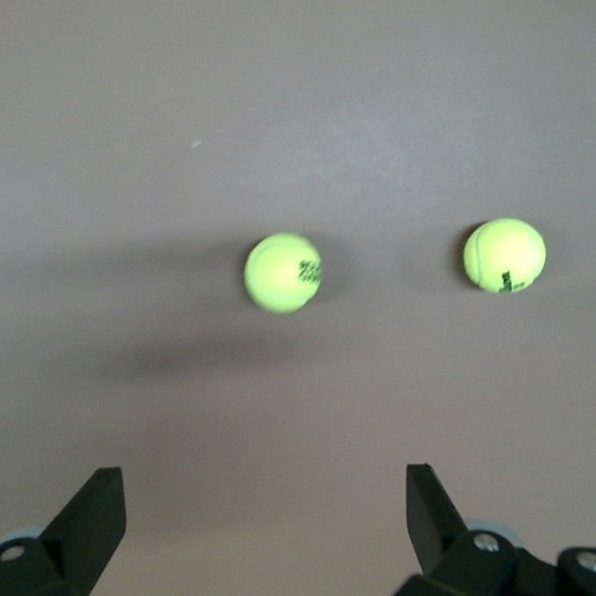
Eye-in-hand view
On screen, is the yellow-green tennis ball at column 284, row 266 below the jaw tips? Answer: No.
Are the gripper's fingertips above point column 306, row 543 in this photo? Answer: Yes.
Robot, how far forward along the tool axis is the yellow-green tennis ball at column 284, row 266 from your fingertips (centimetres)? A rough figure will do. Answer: The fingertips would draw even with the yellow-green tennis ball at column 284, row 266 after a forward move of 25 cm.
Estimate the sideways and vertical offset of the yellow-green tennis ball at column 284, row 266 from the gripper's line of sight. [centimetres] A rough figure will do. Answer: To center the yellow-green tennis ball at column 284, row 266 on the tool axis, the gripper moves 0 cm right and 6 cm up.
